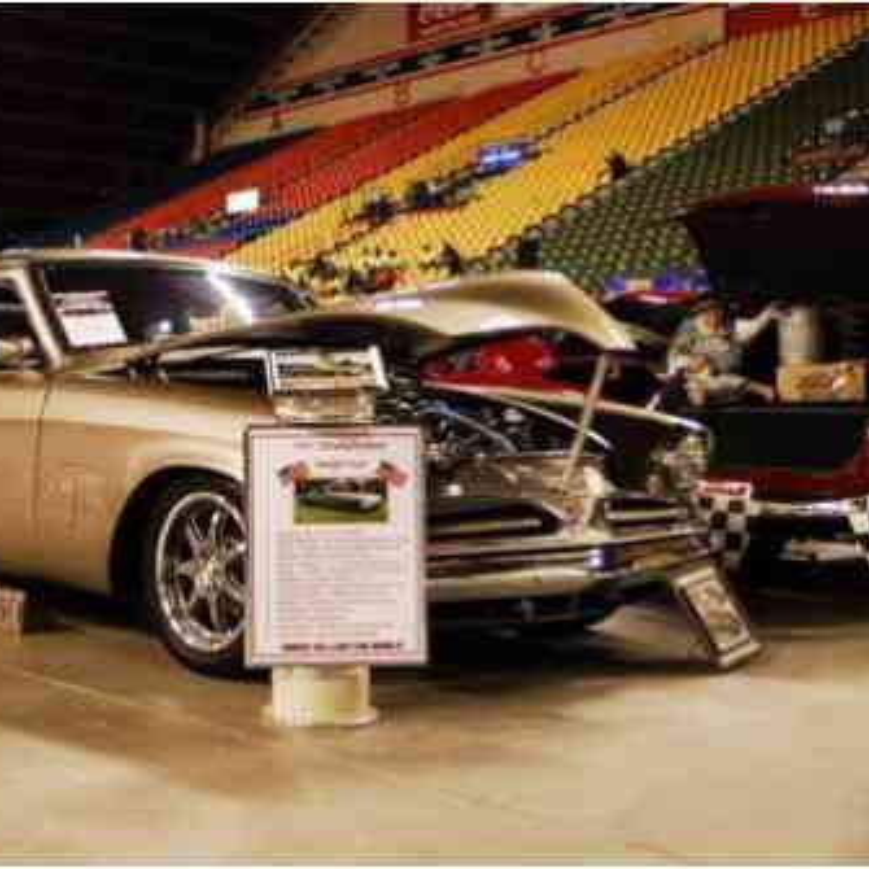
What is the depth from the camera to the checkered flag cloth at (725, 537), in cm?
591.0
